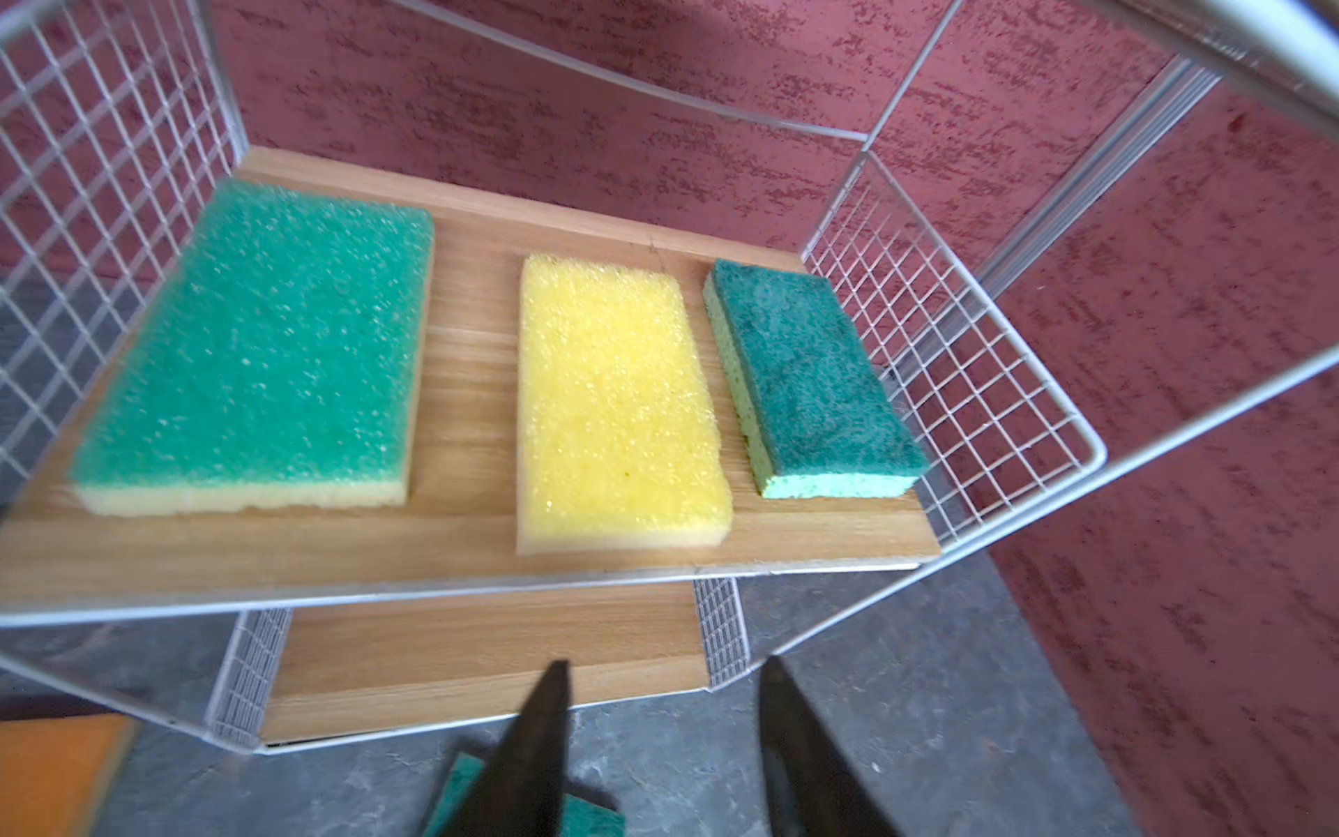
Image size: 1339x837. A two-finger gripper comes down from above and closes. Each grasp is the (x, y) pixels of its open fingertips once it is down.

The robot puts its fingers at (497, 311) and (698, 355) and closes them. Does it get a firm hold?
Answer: Yes

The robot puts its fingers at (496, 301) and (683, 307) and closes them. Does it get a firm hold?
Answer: No

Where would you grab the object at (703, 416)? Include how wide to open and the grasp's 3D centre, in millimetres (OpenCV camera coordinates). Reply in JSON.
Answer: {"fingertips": [[494, 436], [726, 469]], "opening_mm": 87, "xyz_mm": [-17, 13, 174]}

